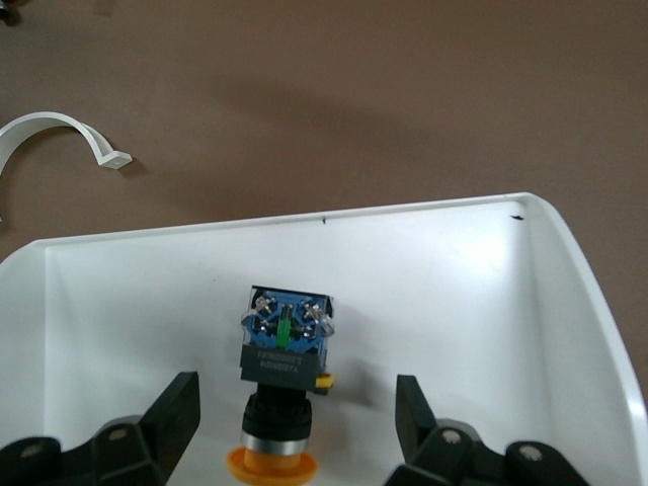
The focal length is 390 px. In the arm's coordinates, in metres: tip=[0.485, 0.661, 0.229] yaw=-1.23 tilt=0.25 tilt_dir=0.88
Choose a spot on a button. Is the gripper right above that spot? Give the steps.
Button: at (284, 370)
Going straight down, the gripper lands at: (300, 387)
Error right in the image ≈ -0.007 m
Error up in the image ≈ 0.008 m
Image right, in the arm's axes = (cos(yaw), sin(yaw)) = (cos(-1.23), sin(-1.23)) = (0.334, -0.942)
Image up, in the arm's axes = (-sin(yaw), cos(yaw)) = (0.942, 0.334)
Move = error right × image right + error up × image up = -0.007 × (0.334, -0.942) + 0.008 × (0.942, 0.334) = (0.005, 0.009) m
New position = tip + move = (0.485, 0.661) + (0.005, 0.009) = (0.490, 0.670) m
Length of the move = √(0.005² + 0.009²) = 0.010 m
Lined up (within 0.02 m)? 0.010 < 0.02, so yes
